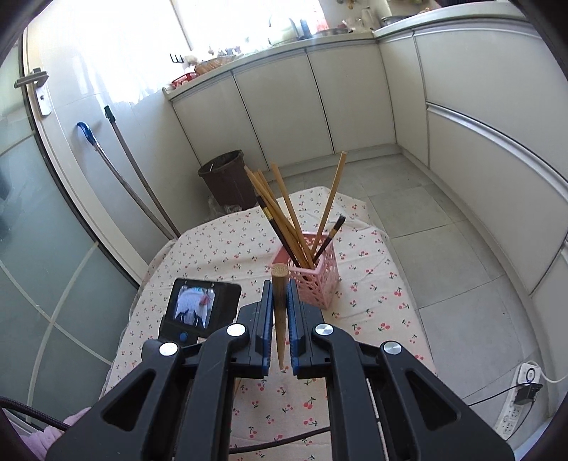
[INFO] camera range to the brown bin: 40.5 inches
[INFO] the pink lattice holder range from camera: 11.4 inches
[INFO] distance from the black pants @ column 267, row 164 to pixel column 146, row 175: No black pants in view
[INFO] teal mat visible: No
